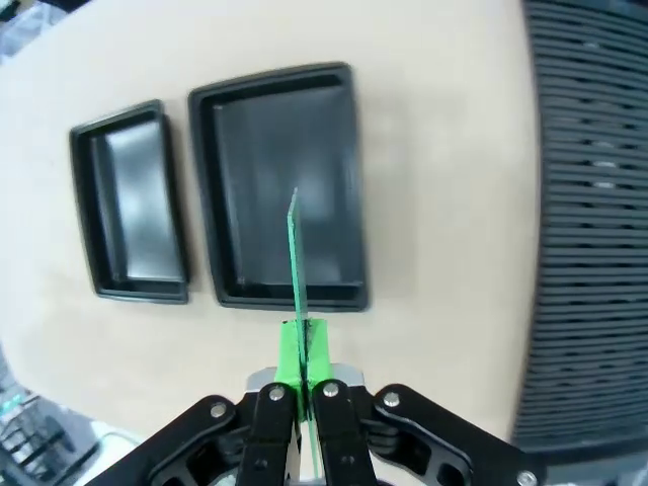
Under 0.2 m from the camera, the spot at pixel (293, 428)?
yes
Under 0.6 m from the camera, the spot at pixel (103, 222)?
yes
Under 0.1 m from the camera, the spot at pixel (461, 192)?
no
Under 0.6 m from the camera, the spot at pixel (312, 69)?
yes
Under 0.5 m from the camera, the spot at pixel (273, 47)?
yes
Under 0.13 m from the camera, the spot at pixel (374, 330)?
no
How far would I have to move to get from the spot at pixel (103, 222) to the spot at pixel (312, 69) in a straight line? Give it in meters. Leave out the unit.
0.279
